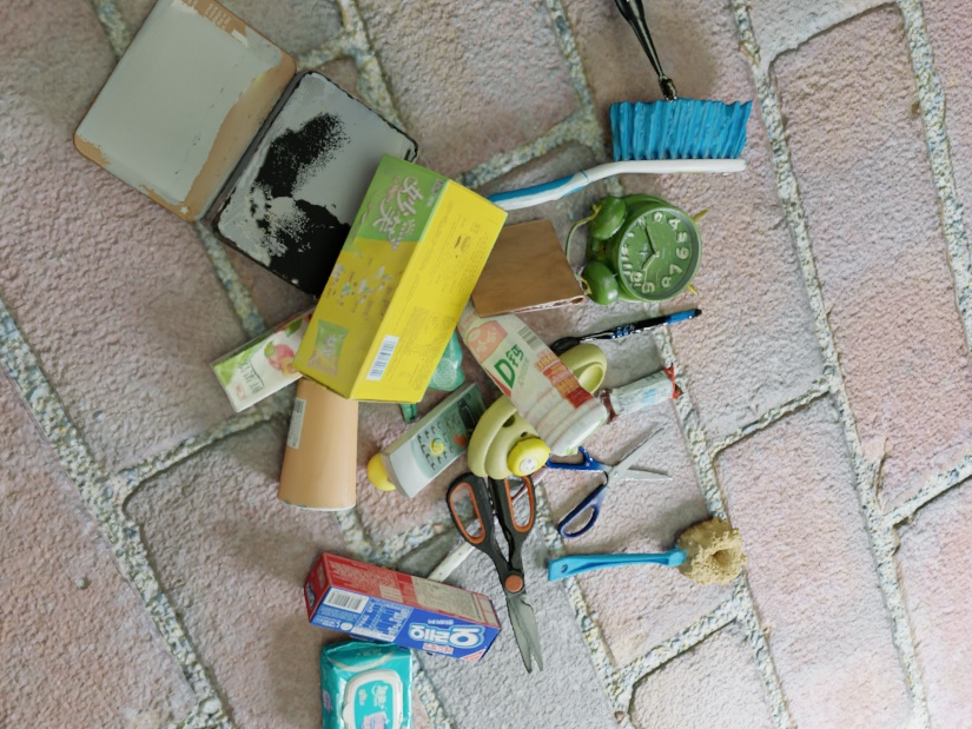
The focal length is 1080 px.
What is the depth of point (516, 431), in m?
1.08
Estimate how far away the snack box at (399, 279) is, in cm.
98.9
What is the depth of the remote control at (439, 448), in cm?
110.4
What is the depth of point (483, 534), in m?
1.15
